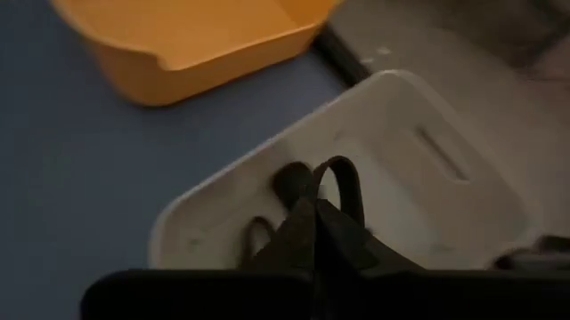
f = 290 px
For the spot at (265, 164) versus the spot at (202, 94), closer to the camera is the spot at (265, 164).
distance from the grey-white basket at (463, 192) to the spot at (52, 218) is roughly 27.6 cm
Between the spot at (301, 166) and the spot at (23, 129), the distance is 18.9 cm.
The estimated depth of the spot at (23, 129) from the camera is 19.0 cm.
Relative to the spot at (52, 218), the grey-white basket at (463, 192) is further back by 3.8 cm.
Out of the spot at (264, 65) and the spot at (301, 166), closest to the camera is the spot at (301, 166).
